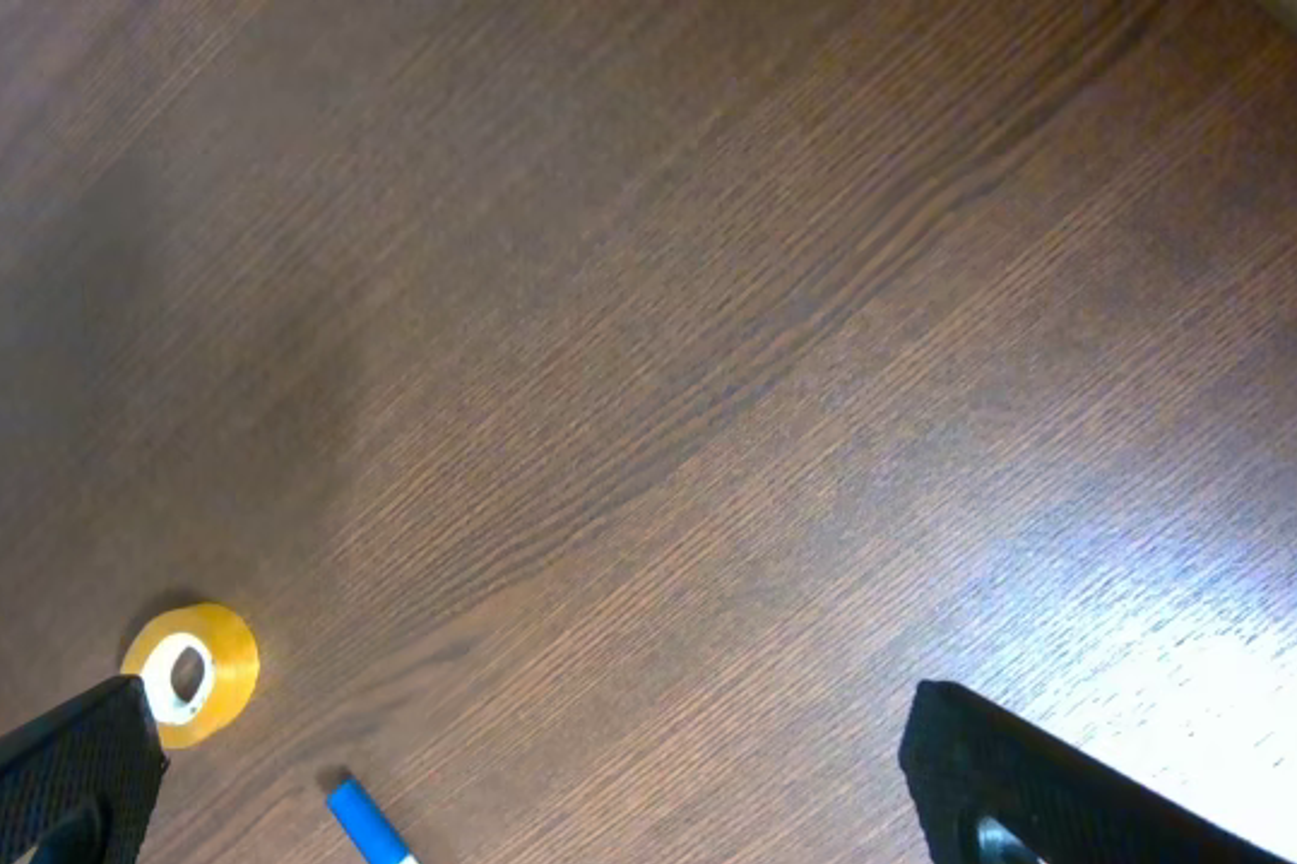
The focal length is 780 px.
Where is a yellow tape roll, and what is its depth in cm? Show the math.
Position in the image: (203, 626)
Edge pixels: (166, 615), (225, 722)
Size in the image = √((225 - 166)² + (722 - 615)²) = 122 px
Actual size ≈ 5.1 cm
Distance from the camera = focal length · actual size / size in the image = 780 · 5.1 / 122 = 32.6 cm
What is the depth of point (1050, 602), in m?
0.279
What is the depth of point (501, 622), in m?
0.314
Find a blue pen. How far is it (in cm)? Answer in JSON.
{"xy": [354, 807], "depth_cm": 31.1}
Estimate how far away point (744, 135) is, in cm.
30.8
